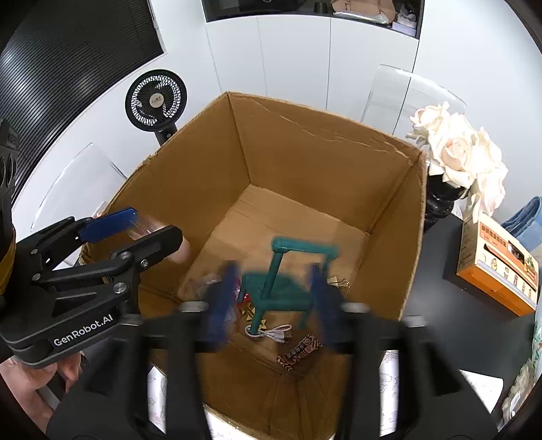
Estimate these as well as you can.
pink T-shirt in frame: NO
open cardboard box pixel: [306, 113]
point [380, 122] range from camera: 32.9 inches
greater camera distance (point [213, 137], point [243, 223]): point [243, 223]
